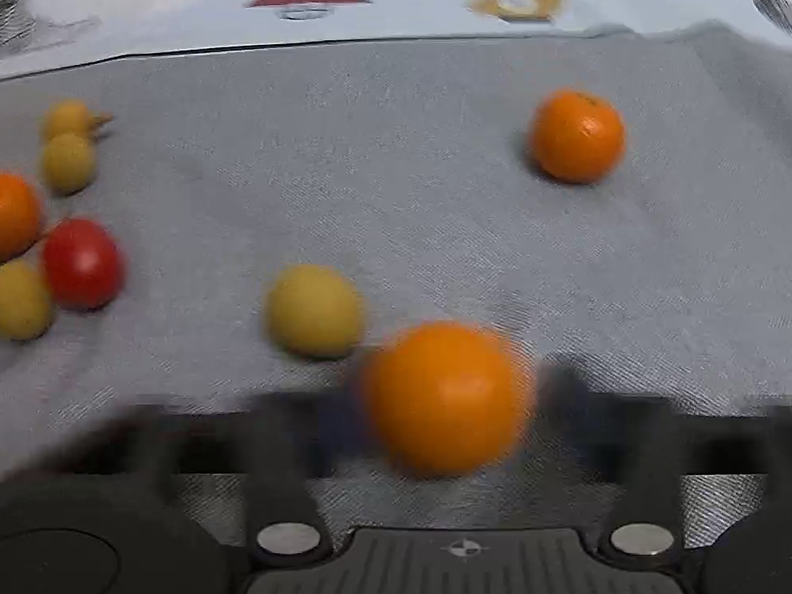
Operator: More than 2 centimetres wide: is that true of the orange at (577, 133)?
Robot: Yep
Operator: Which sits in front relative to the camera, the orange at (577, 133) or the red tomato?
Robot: The red tomato
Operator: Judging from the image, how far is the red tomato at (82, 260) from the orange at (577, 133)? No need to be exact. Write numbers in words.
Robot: Nineteen centimetres
